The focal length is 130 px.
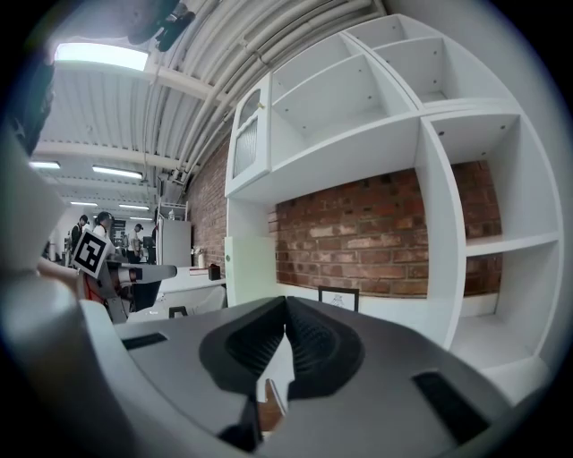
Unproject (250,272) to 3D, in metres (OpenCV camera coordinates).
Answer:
(-0.164, 0.189, 0.552)

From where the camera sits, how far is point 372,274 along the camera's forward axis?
18.23 inches

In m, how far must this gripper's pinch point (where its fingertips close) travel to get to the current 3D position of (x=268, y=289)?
0.58

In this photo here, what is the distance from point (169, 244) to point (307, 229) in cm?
232.6

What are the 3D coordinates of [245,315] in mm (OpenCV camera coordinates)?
(-27, 55, 75)

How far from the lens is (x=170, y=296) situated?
0.70m

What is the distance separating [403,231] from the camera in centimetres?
40.1

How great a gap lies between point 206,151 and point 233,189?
6.748ft

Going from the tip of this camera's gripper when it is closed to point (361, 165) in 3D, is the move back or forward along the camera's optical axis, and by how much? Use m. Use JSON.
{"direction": "forward", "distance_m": 0.247}

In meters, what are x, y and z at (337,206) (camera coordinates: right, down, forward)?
(0.216, -0.100, 0.574)

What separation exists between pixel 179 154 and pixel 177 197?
161.4 centimetres

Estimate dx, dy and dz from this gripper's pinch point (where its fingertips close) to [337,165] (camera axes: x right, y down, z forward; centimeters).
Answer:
(15.2, -24.0, 26.1)

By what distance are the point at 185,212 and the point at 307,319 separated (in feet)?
10.67

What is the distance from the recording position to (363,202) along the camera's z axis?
49.9 cm

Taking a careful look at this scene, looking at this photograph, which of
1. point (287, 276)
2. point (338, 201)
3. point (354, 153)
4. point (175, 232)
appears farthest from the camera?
point (175, 232)

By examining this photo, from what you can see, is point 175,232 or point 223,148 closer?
point 223,148

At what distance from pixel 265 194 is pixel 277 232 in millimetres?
281

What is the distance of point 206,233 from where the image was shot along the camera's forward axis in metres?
1.67

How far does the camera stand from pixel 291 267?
0.72 m

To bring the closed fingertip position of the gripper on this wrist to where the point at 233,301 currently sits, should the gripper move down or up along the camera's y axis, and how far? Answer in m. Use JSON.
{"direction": "down", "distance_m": 0.243}

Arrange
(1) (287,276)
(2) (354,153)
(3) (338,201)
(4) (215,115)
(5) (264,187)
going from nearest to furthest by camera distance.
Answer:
(2) (354,153)
(5) (264,187)
(3) (338,201)
(1) (287,276)
(4) (215,115)

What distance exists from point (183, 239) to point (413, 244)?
2752 millimetres

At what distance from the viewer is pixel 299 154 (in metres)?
0.33

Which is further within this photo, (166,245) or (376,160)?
(166,245)

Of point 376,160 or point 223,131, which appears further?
point 223,131

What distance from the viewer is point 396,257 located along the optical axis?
412 mm

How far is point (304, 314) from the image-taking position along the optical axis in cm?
8.4
